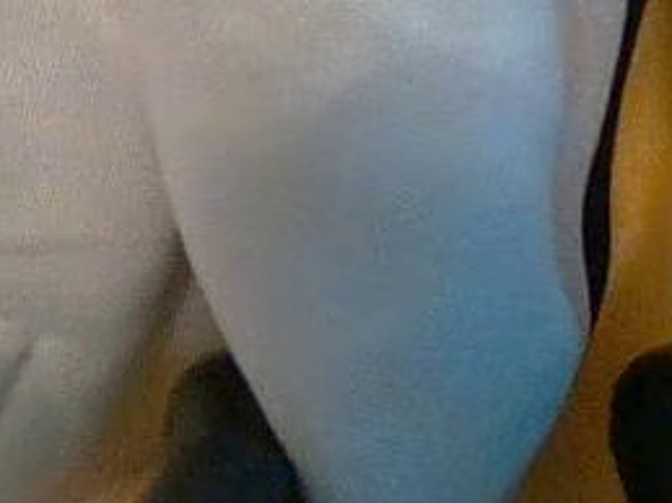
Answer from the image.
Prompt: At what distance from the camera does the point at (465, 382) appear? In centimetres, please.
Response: Maybe 8.0 centimetres.

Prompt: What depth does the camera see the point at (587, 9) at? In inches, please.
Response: About 3.2 inches.

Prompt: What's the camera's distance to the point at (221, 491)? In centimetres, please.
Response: 7.1 centimetres, roughly.

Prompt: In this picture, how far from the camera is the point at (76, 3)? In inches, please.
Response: It's 3.0 inches away.

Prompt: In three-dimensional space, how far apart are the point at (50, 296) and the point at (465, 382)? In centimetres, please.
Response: That's roughly 3.4 centimetres.

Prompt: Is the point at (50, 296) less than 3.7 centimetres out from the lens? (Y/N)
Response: N.

